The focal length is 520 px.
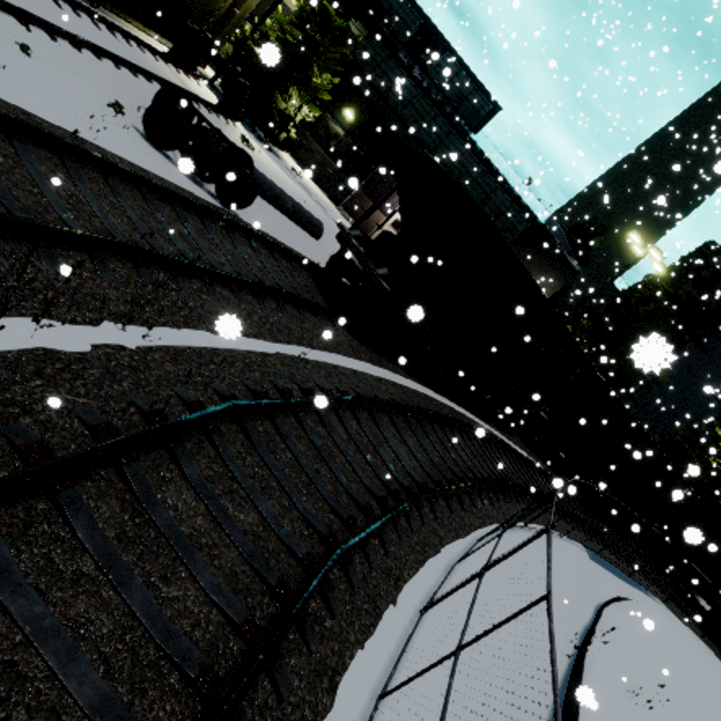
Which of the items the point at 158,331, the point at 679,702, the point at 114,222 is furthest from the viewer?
the point at 679,702

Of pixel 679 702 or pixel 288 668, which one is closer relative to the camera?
pixel 288 668

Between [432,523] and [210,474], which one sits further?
[432,523]

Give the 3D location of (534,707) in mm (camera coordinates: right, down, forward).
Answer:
(2762, 5516, 8243)

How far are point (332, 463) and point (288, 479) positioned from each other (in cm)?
124

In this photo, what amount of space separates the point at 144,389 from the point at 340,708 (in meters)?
3.64

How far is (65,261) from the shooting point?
590 centimetres

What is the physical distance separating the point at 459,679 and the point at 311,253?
509 inches

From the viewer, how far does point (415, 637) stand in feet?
21.3

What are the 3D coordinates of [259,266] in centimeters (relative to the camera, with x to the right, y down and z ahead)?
(-220, -204, 1130)

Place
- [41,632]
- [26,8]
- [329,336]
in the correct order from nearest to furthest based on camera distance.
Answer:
[41,632], [329,336], [26,8]

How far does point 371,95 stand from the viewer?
2784cm

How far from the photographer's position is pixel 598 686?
9.81 meters

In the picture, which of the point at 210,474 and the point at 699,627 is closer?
the point at 210,474

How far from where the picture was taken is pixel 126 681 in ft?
11.0

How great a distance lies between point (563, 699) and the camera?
9.45 meters

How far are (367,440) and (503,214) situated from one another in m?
23.3

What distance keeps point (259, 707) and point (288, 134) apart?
25.5m

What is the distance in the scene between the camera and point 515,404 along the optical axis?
20942 millimetres

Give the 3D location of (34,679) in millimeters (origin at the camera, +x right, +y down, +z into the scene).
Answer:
(-1877, 1839, 2963)

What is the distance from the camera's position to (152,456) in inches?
193

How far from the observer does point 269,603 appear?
15.7 ft

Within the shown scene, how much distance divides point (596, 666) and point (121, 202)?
486 inches
